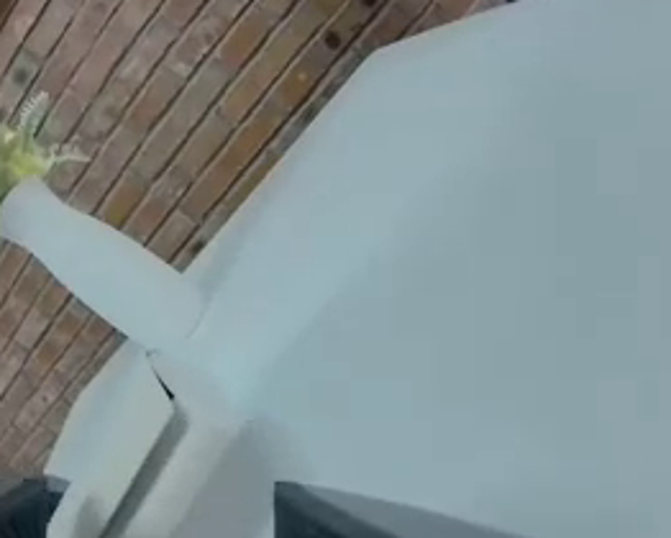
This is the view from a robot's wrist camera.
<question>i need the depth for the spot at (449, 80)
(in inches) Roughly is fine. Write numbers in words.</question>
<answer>Thirteen inches.</answer>
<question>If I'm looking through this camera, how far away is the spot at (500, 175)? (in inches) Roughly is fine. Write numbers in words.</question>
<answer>Eight inches.</answer>
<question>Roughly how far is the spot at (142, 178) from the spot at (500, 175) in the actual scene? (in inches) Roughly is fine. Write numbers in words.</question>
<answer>Twenty-four inches.</answer>
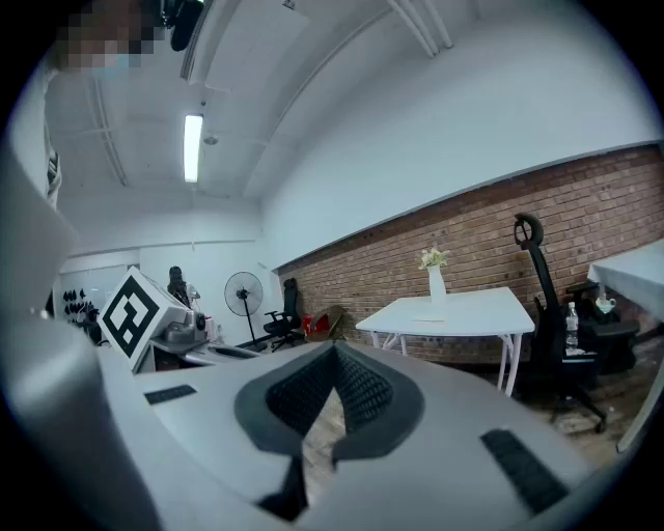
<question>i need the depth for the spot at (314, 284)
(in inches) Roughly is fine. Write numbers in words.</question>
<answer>Ninety-four inches.</answer>
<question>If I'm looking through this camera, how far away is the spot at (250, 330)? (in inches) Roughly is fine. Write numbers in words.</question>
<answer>One hundred three inches.</answer>
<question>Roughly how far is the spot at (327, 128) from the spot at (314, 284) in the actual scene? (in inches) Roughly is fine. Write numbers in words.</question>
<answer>Eighty-eight inches.</answer>
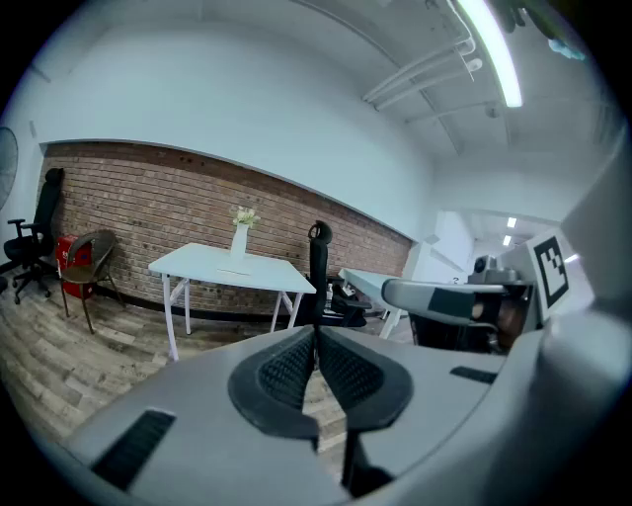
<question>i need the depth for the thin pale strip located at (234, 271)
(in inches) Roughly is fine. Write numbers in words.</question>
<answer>Twenty-six inches.</answer>
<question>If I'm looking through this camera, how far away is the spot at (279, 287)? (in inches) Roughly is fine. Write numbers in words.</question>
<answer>Twenty-eight inches.</answer>
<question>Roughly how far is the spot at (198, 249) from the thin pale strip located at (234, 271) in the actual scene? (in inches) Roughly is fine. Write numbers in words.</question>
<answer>Eighteen inches.</answer>
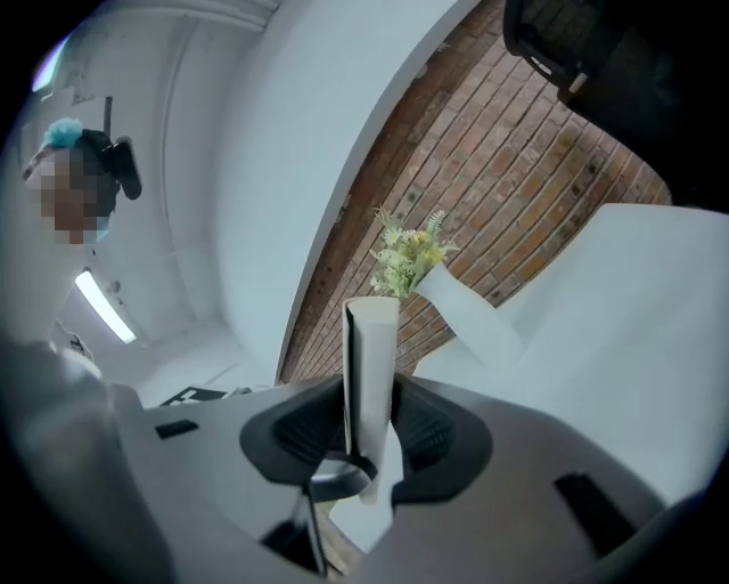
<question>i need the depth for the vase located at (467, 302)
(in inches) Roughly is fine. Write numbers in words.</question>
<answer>Eleven inches.</answer>
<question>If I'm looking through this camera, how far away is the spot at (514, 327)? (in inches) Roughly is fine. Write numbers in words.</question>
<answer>Thirteen inches.</answer>
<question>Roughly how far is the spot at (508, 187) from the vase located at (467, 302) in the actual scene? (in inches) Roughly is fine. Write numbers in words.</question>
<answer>Eighteen inches.</answer>
